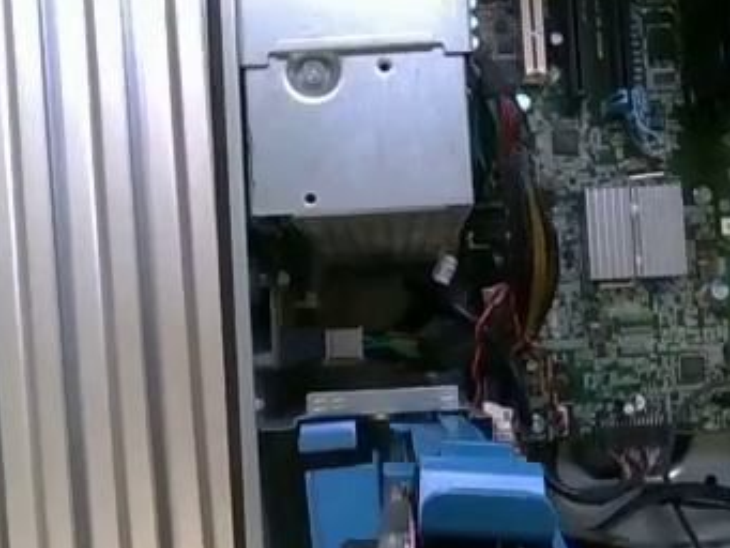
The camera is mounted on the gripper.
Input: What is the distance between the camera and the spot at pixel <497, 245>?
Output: I'd say 37.2 centimetres.
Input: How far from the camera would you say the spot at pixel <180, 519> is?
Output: 40.3 centimetres.
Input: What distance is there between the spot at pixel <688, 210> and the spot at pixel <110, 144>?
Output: It comes to 27.7 centimetres.
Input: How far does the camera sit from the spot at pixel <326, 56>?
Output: It's about 24.5 centimetres away.
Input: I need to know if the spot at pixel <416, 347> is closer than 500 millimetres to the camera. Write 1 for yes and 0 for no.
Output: 1
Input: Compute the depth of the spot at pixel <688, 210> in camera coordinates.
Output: 38.3 centimetres from the camera.
